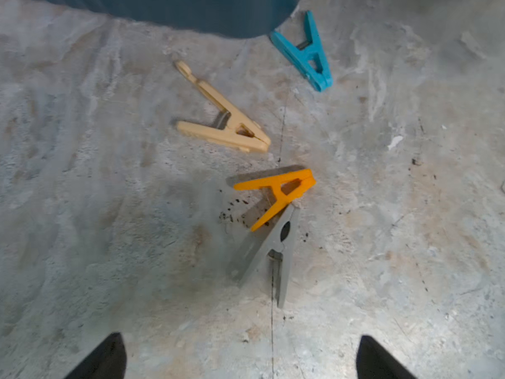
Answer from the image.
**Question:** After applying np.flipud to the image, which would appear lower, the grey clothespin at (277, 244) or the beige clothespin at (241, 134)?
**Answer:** The beige clothespin

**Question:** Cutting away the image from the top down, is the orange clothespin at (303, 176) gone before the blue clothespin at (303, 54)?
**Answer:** No

